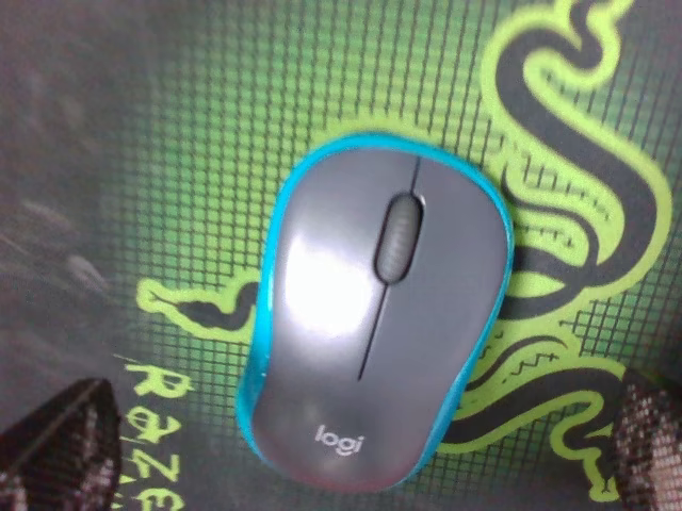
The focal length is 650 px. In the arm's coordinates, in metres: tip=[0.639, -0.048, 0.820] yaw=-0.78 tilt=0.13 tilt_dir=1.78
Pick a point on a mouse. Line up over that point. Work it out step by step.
Mouse: pixel (389, 254)
Where the gripper would land: (364, 345)
Offset right in the image ≈ 0.005 m
Offset up in the image ≈ 0.020 m
Image right, in the arm's axes = (cos(yaw), sin(yaw)) = (cos(-0.78), sin(-0.78)) = (0.711, -0.703)
Image up, in the arm's axes = (-sin(yaw), cos(yaw)) = (0.703, 0.711)
Move = offset right × image right + offset up × image up = 0.005 × (0.711, -0.703) + 0.020 × (0.703, 0.711) = (0.018, 0.011) m
New position = tip + move = (0.639, -0.048) + (0.018, 0.011) = (0.657, -0.037) m
Length of the move = √(0.018² + 0.011²) = 0.021 m
Lined up before the move (within 0.02 m)? 0.021 ≥ 0.02, so no
